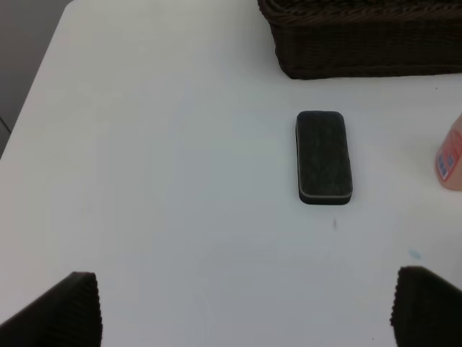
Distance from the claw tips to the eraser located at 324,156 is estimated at 33 cm.
